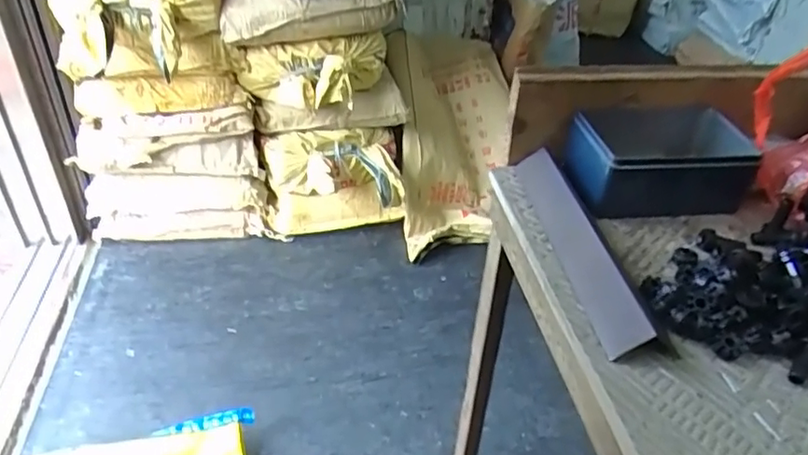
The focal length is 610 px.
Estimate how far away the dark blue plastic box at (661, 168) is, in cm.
56.2
